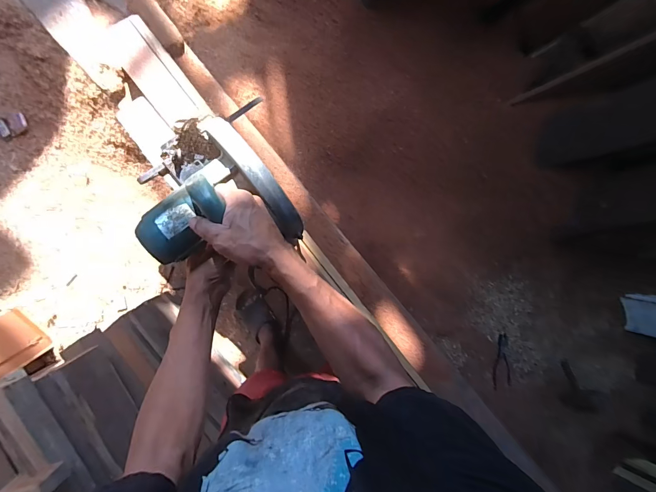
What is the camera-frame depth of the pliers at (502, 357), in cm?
112.4
